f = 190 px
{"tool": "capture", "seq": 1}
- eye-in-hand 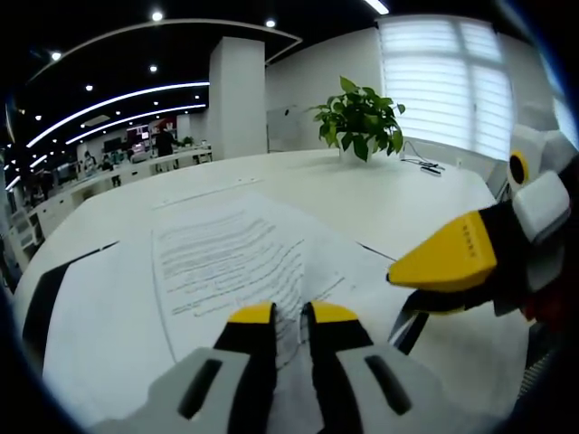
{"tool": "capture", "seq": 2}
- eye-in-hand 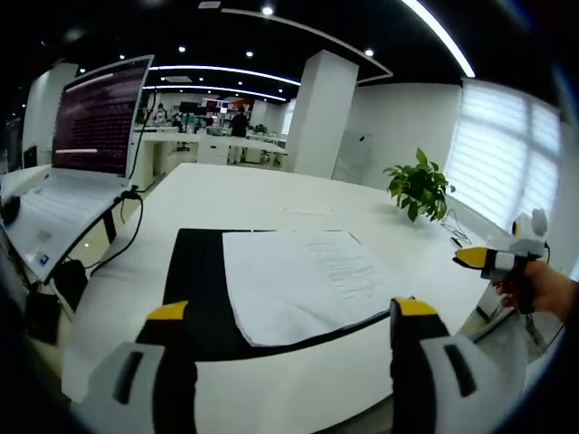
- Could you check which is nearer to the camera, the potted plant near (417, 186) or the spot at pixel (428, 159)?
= potted plant near (417, 186)
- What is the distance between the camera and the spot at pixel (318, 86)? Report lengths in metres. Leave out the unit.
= 2.40
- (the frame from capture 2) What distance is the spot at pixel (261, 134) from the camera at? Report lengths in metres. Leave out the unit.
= 5.20
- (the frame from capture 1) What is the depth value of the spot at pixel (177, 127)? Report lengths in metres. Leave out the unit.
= 5.00
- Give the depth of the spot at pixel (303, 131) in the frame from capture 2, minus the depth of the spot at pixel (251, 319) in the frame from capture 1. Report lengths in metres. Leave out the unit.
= 2.61
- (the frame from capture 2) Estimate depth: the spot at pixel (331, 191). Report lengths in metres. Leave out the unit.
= 1.02
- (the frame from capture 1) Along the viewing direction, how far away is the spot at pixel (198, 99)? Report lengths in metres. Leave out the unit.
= 4.97
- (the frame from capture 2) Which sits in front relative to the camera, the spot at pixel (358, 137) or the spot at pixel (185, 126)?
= spot at pixel (358, 137)
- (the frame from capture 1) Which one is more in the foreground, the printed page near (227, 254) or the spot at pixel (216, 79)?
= printed page near (227, 254)
